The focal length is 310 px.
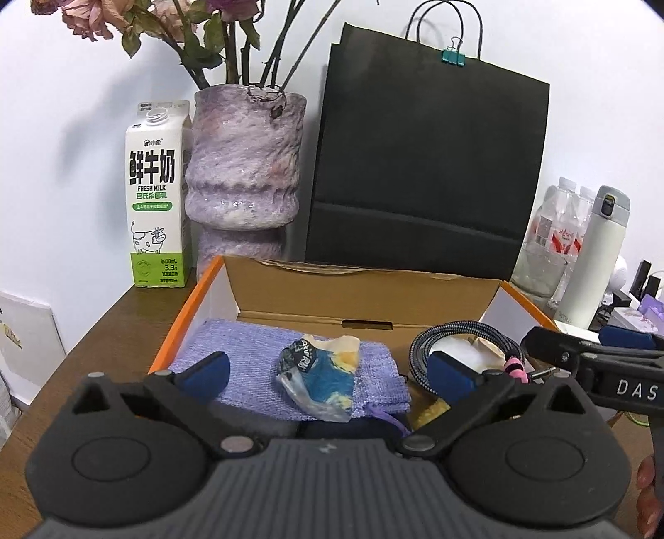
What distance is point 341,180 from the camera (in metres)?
0.301

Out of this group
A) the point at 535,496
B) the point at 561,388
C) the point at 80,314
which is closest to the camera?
the point at 535,496

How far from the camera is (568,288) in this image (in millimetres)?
361

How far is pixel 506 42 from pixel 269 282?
0.494 meters

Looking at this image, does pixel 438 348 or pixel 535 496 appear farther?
pixel 438 348

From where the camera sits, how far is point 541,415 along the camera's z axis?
0.060 meters

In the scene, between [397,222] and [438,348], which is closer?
[438,348]

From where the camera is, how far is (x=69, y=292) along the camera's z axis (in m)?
0.473

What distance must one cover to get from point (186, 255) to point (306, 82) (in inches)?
10.76

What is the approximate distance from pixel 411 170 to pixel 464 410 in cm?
27.7

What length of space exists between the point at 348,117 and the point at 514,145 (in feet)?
0.616

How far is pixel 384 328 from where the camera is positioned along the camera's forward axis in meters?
0.343

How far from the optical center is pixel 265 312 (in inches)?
13.05

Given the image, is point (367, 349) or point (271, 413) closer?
point (271, 413)

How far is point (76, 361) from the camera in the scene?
213 millimetres

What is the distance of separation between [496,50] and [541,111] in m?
0.165

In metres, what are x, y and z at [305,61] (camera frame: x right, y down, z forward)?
(-0.031, -0.285, 0.336)

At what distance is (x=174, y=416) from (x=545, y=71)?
596 mm

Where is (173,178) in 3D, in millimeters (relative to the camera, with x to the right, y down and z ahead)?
(-176, -111, 307)

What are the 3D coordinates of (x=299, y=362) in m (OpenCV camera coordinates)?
(-0.017, 0.049, 0.174)

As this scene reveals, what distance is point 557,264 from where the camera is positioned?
0.363 m

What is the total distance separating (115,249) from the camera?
0.441 m

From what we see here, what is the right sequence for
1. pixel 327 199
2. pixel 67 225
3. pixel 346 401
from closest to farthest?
pixel 346 401
pixel 327 199
pixel 67 225
